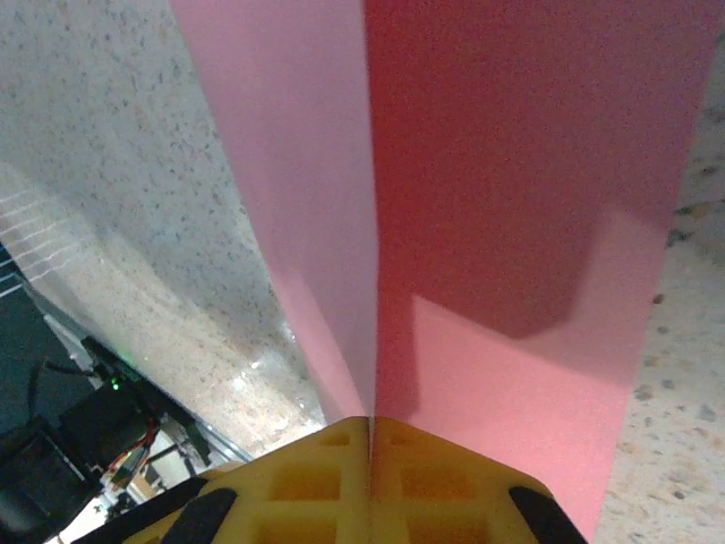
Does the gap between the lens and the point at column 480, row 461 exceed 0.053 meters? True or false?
true

